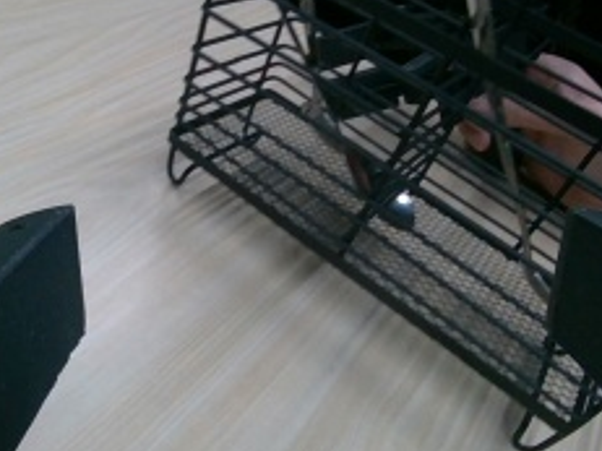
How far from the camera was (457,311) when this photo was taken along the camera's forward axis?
272mm

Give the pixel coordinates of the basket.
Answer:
(327, 162)

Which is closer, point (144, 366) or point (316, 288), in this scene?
point (144, 366)

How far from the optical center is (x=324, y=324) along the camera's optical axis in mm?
247

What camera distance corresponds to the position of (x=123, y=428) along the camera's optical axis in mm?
188

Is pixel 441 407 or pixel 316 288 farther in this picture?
pixel 316 288

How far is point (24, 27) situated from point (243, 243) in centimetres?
21.7

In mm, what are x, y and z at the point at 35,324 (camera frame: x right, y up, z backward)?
(-38, -14, -79)

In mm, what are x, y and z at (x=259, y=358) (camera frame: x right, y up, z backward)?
(-17, -52, -224)

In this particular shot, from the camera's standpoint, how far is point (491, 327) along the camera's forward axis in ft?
0.884

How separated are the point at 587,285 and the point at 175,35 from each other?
365mm

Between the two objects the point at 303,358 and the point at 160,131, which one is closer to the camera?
the point at 303,358

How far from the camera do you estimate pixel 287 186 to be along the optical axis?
305 millimetres

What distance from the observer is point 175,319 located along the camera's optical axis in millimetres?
225

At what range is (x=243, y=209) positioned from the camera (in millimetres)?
284

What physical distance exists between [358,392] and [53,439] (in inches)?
4.41

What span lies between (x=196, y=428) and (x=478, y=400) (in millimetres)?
118

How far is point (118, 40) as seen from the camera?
14.48 inches
